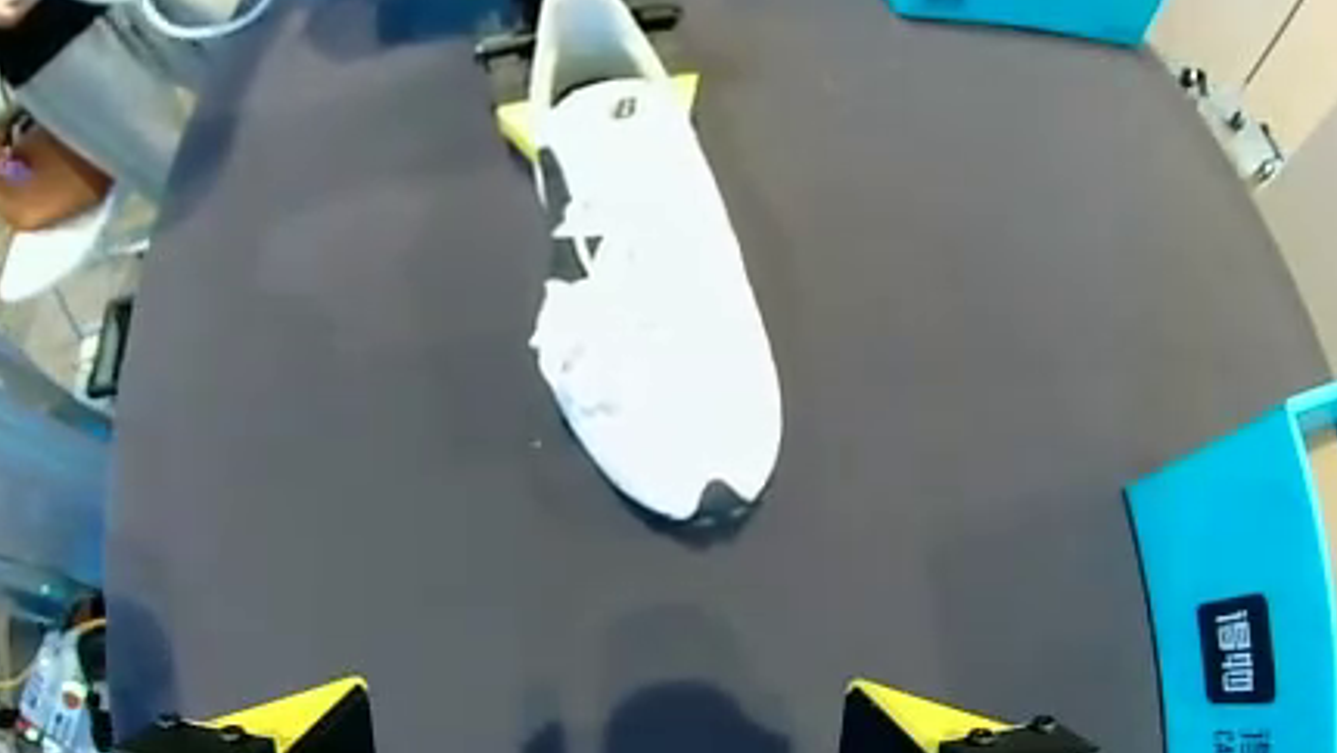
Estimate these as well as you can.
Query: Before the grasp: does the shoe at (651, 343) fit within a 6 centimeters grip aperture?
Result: nope
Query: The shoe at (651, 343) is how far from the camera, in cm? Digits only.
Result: 27.5
